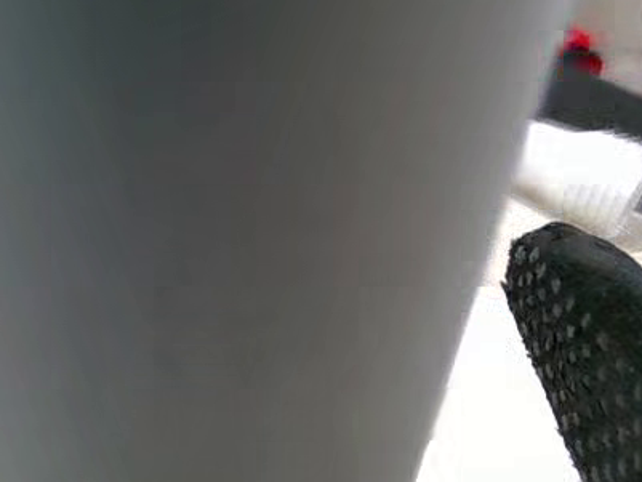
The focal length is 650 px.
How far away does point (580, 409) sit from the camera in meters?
0.077

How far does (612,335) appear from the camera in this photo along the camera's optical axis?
0.245 ft

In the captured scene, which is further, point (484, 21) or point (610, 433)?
point (610, 433)

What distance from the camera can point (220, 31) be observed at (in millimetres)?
37

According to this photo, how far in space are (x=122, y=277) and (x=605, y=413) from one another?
55 mm

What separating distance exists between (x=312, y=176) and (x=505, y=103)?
15 millimetres

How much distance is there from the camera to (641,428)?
67 mm

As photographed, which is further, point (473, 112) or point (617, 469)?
point (617, 469)

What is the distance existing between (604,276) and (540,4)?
4.6 cm

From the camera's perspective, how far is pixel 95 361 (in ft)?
0.154

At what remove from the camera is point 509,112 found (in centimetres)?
4.7

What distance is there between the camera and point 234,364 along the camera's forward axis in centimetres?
4.8

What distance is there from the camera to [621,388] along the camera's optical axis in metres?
0.071

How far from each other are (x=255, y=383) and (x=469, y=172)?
22 mm

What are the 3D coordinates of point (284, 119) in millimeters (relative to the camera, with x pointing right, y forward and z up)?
(-2, 40, 7)

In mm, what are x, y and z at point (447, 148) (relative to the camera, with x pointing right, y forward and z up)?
(8, 45, 6)

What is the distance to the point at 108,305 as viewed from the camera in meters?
0.045

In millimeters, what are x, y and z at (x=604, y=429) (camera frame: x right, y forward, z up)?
(30, 73, -20)

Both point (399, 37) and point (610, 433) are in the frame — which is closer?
point (399, 37)
